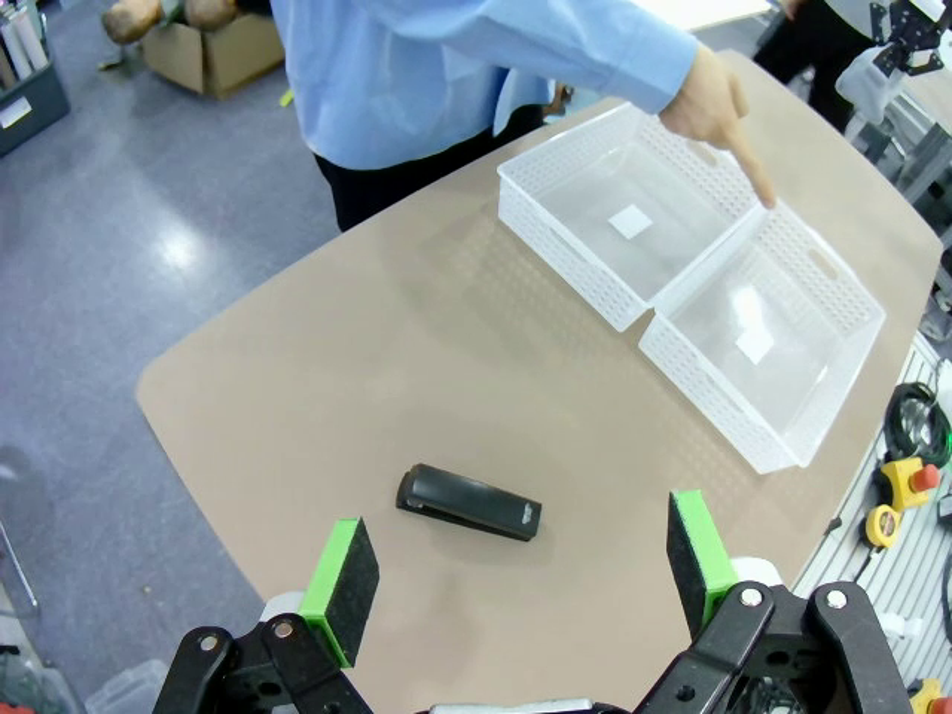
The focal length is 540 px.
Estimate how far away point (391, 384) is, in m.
0.498
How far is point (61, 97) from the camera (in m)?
1.730
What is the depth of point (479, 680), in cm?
39.7
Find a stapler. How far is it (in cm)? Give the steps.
Position in the image: (469, 505)
Edge pixels: (401, 483), (539, 521)
Span in the image = √((539 − 401)² + (521 − 483)²) = 143 px
Physical span ≈ 11.7 cm
Distance from the camera = focal length × physical span ÷ span in the image = 540 × 11.7 ÷ 143 = 44.2 cm
